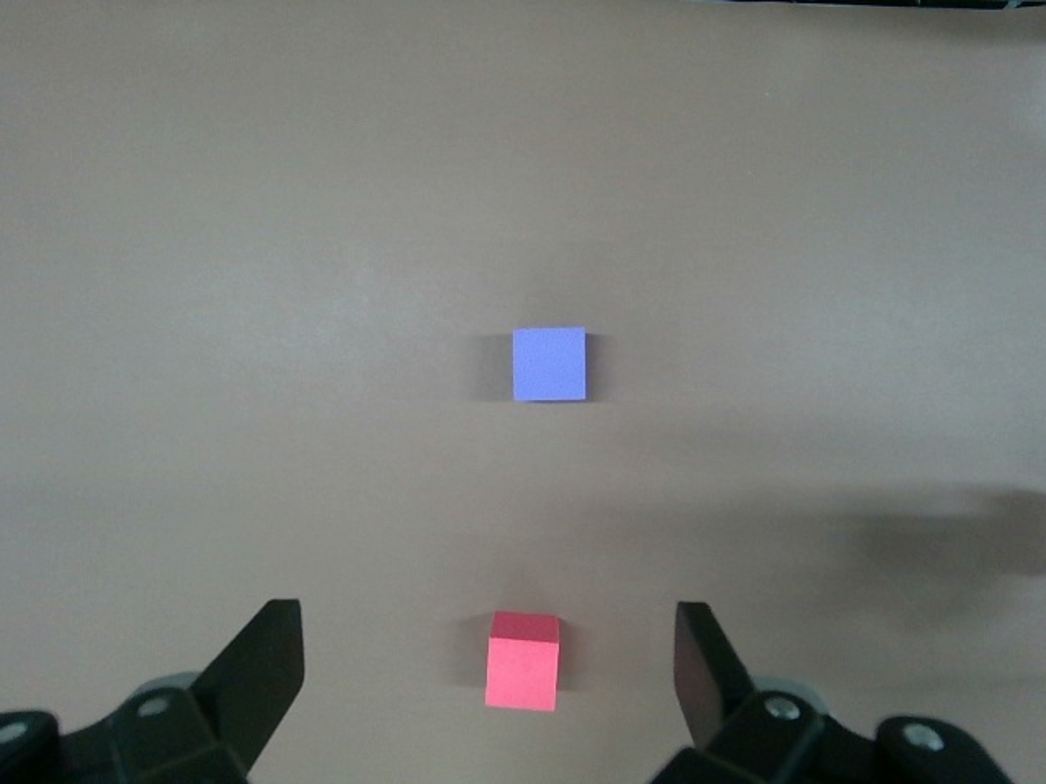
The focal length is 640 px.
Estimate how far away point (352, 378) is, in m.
0.593
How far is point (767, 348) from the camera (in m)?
0.587
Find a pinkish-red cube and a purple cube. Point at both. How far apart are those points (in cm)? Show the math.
Pinkish-red cube: pixel (523, 660), depth ≈ 54.4 cm
Purple cube: pixel (549, 361), depth ≈ 53.3 cm
Gap in the image plane ≈ 25.8 cm
Depth gap = 54.4 − 53.3 = 1.1 cm
Total distance = √(gap in the image plane² + depth gap²) = √(25.8² + 1.1²) = 25.8 cm
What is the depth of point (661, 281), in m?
0.585
